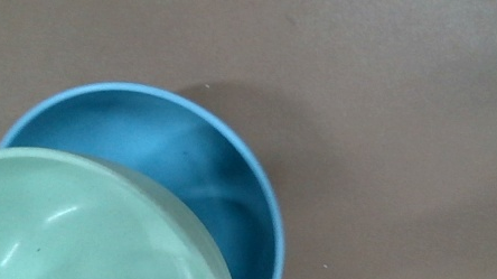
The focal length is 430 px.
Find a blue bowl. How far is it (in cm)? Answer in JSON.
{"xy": [144, 128], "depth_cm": 21.6}
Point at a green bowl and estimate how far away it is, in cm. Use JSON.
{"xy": [53, 262], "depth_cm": 18.1}
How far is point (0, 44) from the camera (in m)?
0.23
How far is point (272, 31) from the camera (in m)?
0.21
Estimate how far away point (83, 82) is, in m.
0.23
